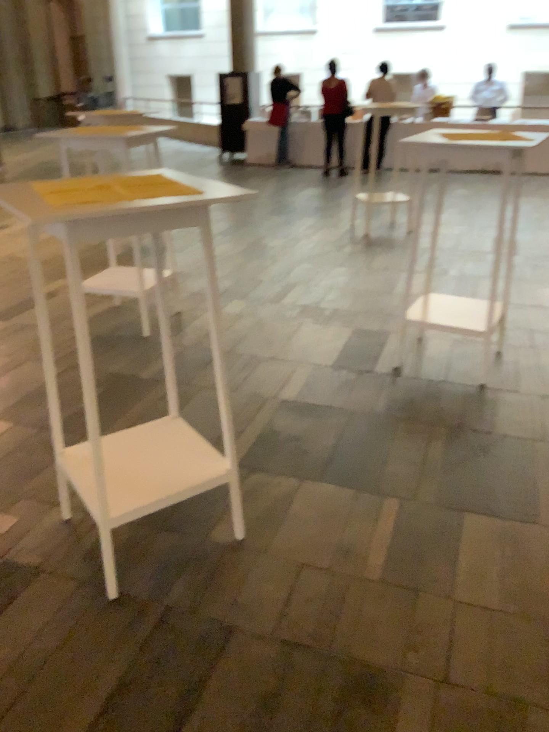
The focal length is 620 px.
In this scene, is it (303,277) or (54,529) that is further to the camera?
(303,277)

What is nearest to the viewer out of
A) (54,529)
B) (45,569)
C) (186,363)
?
(45,569)

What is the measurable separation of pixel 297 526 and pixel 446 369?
60.3 inches

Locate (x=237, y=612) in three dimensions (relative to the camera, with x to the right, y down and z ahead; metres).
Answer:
(-0.12, 0.75, 1.86)

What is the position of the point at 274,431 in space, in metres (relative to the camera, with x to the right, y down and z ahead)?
(-0.01, 0.31, 2.81)

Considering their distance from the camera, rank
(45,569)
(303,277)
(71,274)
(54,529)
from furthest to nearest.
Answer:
(303,277), (54,529), (45,569), (71,274)

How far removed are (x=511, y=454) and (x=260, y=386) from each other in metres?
1.27

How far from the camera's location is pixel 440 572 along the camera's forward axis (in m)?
2.00

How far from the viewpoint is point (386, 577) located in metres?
1.98

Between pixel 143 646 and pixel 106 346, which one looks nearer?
pixel 143 646

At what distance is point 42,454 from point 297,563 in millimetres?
1275

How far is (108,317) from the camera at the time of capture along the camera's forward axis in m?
4.14

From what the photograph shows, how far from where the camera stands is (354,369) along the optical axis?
133 inches

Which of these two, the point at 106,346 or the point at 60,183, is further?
the point at 106,346

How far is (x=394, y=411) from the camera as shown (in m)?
2.95

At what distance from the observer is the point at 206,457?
6.92 feet

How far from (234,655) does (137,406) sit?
4.81ft

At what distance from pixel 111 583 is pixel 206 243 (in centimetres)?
108

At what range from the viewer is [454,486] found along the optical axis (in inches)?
95.3

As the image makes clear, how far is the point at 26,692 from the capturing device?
162cm

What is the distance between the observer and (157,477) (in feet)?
6.57

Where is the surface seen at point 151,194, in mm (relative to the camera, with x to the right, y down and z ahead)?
(-333, -455, 1654)

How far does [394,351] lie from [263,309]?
1.07 metres
